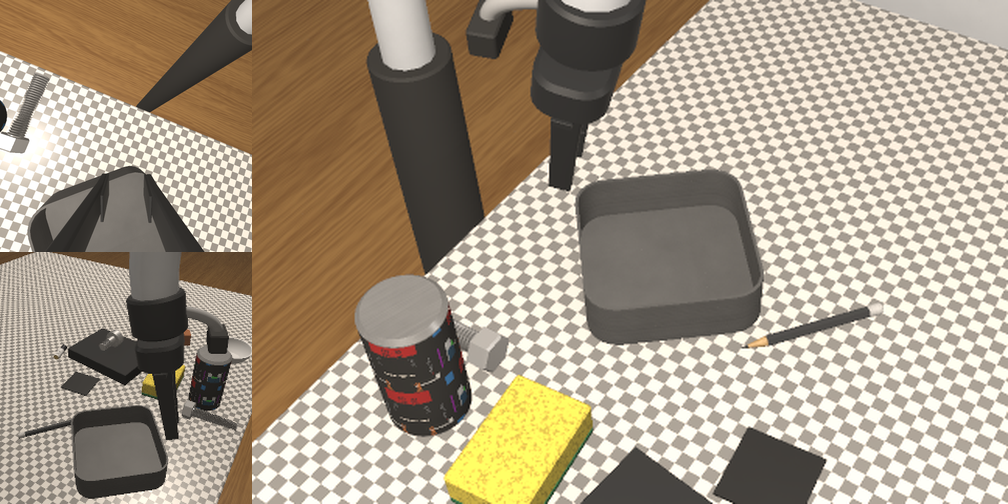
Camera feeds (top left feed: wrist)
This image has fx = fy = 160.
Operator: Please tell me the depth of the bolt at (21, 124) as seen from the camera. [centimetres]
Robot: 19.7 cm
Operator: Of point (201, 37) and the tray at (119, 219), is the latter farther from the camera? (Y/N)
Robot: N
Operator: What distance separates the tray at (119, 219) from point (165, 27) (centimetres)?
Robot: 124.3 cm
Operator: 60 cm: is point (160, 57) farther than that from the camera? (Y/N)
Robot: Y
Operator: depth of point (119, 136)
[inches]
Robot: 9.2 in
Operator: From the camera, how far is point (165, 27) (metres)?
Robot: 1.102 m
